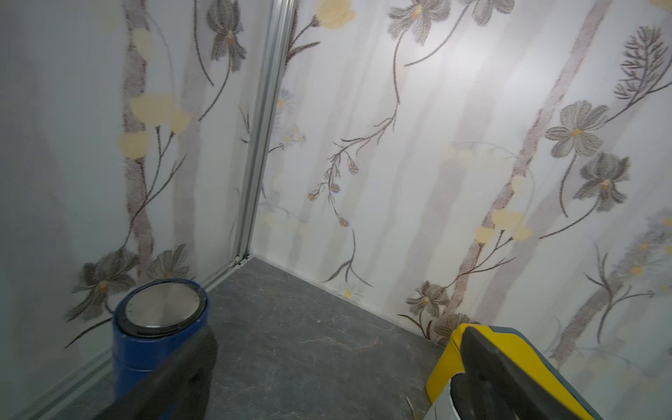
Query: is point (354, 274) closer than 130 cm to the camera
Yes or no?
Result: Yes.
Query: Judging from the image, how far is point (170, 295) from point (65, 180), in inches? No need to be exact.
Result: I'd say 8 in.
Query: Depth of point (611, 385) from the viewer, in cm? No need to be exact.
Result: Approximately 52 cm.
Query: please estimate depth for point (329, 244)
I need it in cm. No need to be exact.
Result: I'd estimate 59 cm.
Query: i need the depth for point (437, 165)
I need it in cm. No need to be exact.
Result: About 50 cm.
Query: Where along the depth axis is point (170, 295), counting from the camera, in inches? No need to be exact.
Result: Approximately 8 in.
